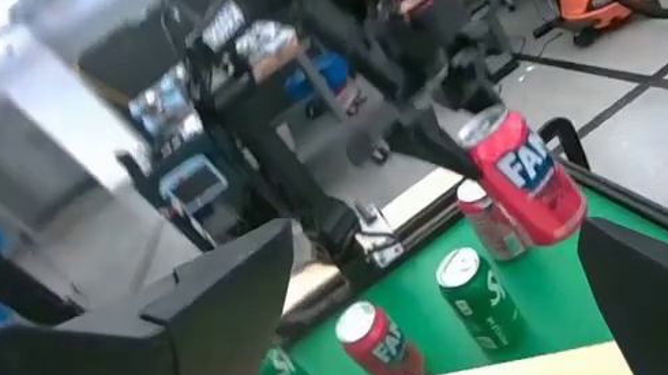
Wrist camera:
Tell me the sideways offset of the lifted can at pixel (524, 180) relative to the end effector. (Unit: cm) Number only. Count right as positive.
=> 9.5
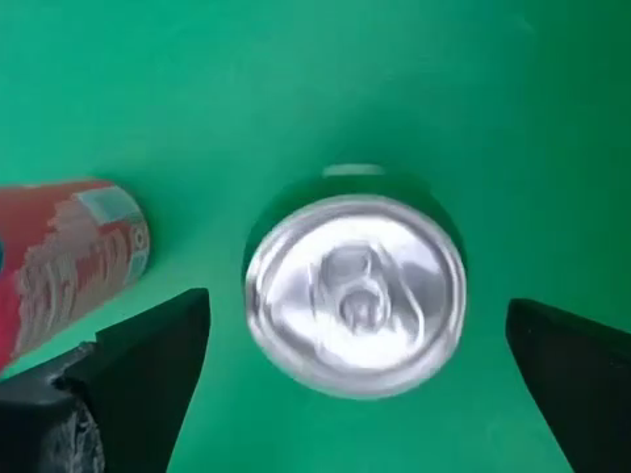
Tell me the sideways offset of the red can at pixel (13, 281) relative to the end effector. (Unit: cm) Number only. Count right as positive.
=> -10.3
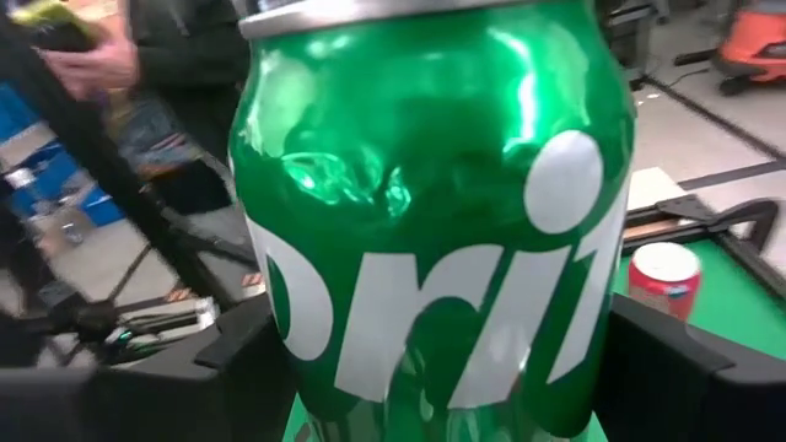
Tell me the sideways offset of the can relative to the end effector. (Unit: cm) Number only. Count right as positive.
=> -0.6
